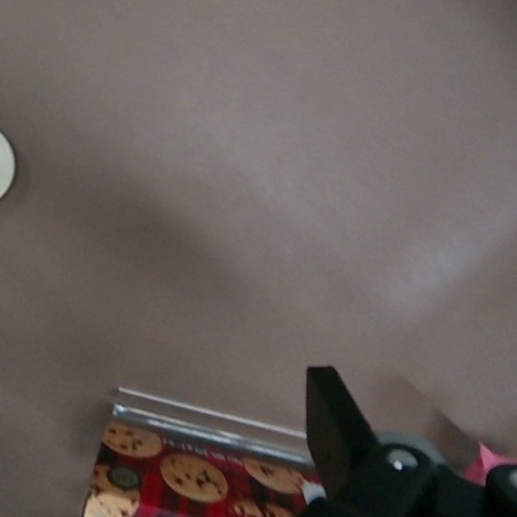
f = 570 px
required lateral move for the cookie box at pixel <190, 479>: right
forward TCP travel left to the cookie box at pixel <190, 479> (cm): 21.0
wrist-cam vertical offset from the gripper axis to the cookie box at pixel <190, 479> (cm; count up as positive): -18.1
